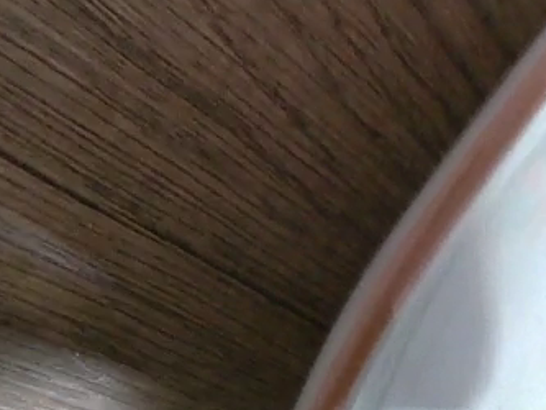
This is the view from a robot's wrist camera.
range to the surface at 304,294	111 mm
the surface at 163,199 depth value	94 mm
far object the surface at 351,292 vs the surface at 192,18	the surface at 351,292
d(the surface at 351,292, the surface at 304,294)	9 mm
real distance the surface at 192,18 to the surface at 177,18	2 mm
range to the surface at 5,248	89 mm
